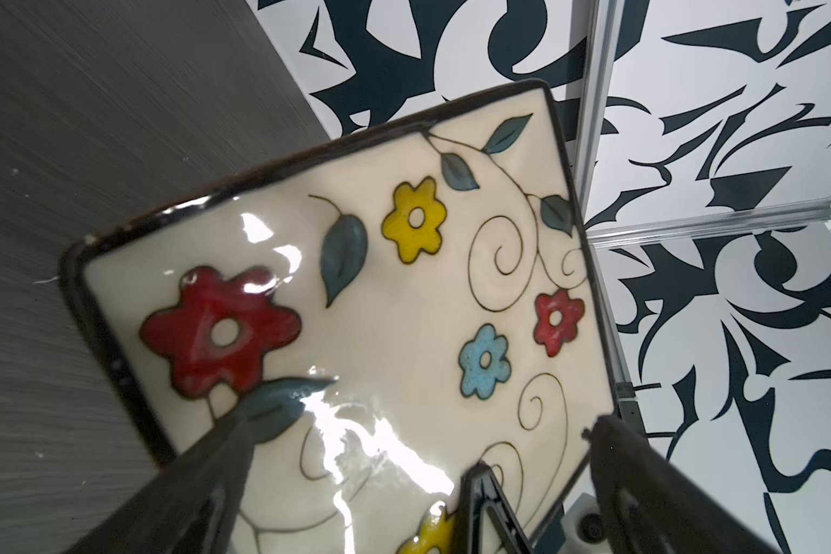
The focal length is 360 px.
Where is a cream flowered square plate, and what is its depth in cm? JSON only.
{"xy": [364, 294], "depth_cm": 14.2}
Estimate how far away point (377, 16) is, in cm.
46.5
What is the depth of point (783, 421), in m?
0.649
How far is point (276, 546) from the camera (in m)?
0.123
